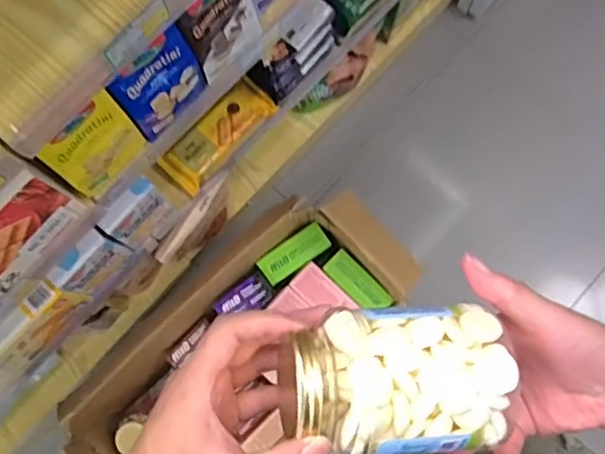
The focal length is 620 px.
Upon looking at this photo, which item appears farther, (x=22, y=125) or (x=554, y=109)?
(x=554, y=109)

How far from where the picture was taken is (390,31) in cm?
139.2

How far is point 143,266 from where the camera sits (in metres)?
1.273

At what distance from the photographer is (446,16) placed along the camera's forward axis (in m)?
1.597

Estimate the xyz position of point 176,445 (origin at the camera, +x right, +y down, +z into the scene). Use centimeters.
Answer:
(-6.8, 11.8, 33.8)

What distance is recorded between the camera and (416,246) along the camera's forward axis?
2.052m

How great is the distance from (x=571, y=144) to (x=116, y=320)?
3.974ft

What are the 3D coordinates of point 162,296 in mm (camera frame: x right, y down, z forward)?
(-310, 155, 1385)

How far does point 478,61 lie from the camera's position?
1.651m

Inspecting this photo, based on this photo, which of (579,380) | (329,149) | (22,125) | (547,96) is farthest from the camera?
(329,149)

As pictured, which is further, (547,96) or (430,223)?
(430,223)

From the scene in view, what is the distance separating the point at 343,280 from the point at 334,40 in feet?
1.414

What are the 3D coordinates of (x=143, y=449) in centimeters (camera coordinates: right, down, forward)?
(-8.8, 12.2, 34.3)

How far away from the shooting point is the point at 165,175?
1.013m

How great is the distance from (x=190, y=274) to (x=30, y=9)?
923mm

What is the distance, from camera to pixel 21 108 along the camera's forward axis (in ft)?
1.713

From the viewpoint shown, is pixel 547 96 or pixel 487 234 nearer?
pixel 547 96

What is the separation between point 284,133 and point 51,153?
79.8 centimetres

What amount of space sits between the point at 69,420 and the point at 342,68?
842 mm

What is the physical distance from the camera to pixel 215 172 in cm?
101.5

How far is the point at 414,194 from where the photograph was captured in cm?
195.8

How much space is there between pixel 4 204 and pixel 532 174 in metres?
1.501

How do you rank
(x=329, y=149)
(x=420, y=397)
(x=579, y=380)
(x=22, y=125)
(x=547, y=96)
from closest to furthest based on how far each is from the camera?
1. (x=420, y=397)
2. (x=579, y=380)
3. (x=22, y=125)
4. (x=547, y=96)
5. (x=329, y=149)
